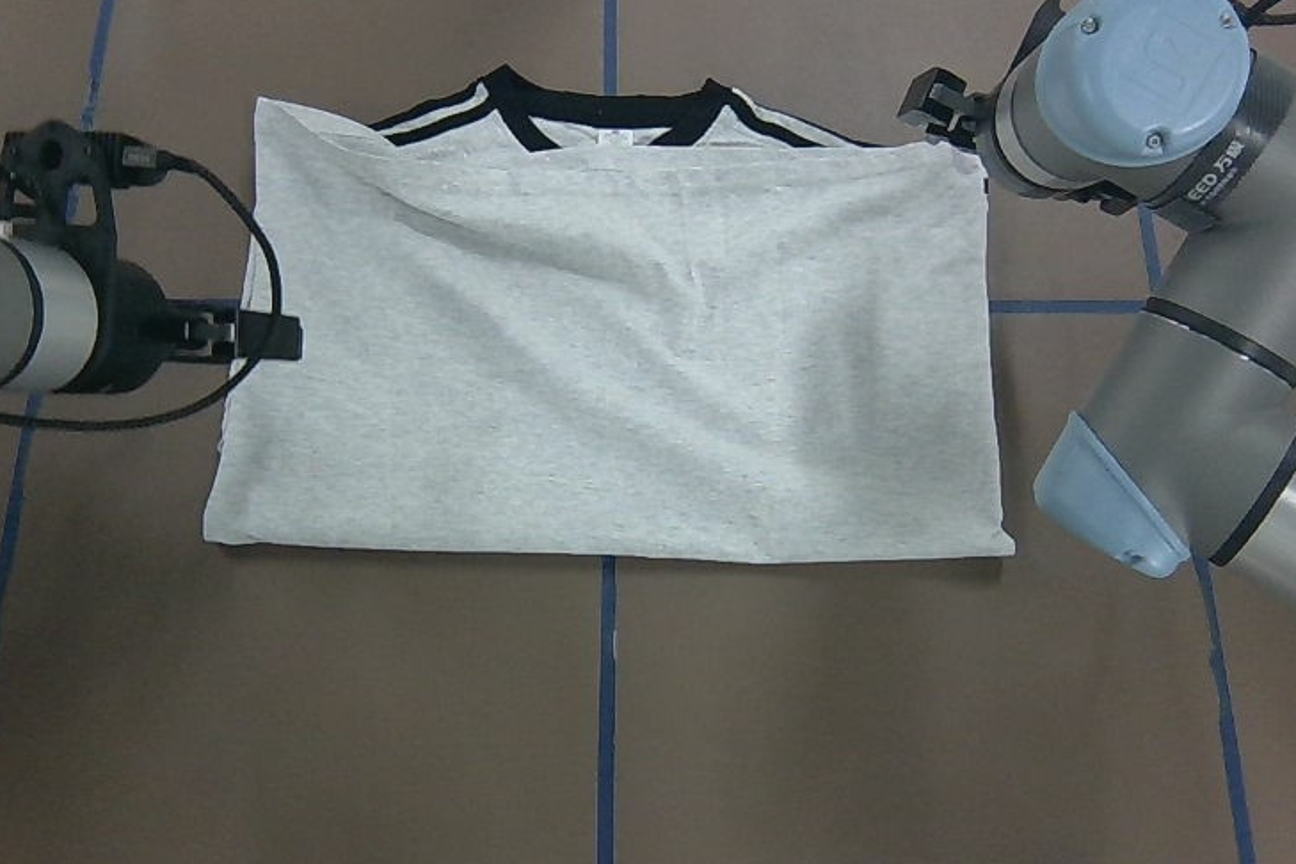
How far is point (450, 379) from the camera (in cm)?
87.0
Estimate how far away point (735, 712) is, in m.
0.796
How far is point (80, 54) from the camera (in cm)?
97.3
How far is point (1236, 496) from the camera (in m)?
0.537
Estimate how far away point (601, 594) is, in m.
0.821
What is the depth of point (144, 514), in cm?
84.0
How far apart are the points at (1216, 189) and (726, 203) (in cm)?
43.9
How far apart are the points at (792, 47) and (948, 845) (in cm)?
60.5
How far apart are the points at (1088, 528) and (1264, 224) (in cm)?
15.0
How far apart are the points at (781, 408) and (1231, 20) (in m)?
0.415
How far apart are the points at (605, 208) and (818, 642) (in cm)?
34.7
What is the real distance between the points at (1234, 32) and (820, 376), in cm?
40.5
